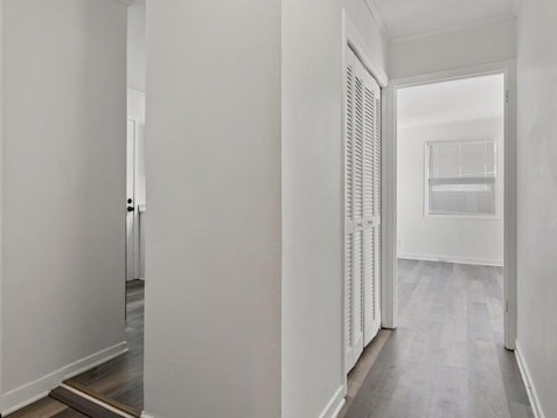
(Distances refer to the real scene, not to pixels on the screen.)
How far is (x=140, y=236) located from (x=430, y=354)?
12.2 ft

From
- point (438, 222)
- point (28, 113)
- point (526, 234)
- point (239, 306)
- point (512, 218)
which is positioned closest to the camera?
point (239, 306)

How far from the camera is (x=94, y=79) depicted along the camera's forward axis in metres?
2.40

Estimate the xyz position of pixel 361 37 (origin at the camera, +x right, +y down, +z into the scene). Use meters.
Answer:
(0.54, -1.14, 2.53)

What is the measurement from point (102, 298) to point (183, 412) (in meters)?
1.17

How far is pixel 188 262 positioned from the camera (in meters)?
1.64

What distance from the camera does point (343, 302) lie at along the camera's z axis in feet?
7.19

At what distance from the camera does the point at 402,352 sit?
9.56 ft

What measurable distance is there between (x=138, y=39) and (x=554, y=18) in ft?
10.0

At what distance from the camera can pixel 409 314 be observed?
3868 mm

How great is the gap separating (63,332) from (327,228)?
172 cm

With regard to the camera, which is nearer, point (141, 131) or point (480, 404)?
point (480, 404)

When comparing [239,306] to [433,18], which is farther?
[433,18]

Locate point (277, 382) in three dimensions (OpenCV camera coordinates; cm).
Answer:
(-1, 66, 145)

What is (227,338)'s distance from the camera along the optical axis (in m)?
1.55

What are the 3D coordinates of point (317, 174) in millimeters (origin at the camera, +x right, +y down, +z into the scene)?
(177, -164, 1797)

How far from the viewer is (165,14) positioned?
5.51 feet

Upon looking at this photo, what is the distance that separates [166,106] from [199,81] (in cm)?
21

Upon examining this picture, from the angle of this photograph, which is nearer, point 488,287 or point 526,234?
point 526,234

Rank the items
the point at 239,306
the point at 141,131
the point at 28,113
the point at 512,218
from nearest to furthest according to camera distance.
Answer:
1. the point at 239,306
2. the point at 28,113
3. the point at 512,218
4. the point at 141,131

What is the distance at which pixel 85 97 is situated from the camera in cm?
235

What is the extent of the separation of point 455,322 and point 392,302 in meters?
0.69

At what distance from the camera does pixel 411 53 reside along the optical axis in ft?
10.9
